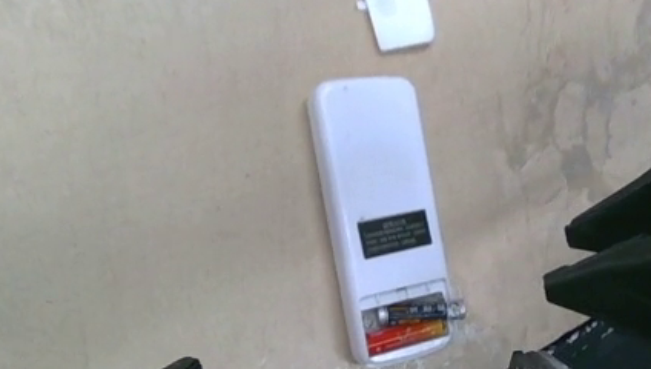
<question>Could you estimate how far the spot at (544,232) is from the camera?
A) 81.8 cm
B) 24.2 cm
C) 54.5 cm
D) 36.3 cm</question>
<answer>D)</answer>
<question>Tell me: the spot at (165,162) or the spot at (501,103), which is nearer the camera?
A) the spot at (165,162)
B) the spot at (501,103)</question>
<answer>A)</answer>
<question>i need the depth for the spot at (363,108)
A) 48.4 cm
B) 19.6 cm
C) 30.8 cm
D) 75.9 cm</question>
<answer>C)</answer>
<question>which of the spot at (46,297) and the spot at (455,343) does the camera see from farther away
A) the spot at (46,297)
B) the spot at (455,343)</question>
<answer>B)</answer>
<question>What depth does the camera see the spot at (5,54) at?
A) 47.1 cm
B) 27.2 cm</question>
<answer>B)</answer>
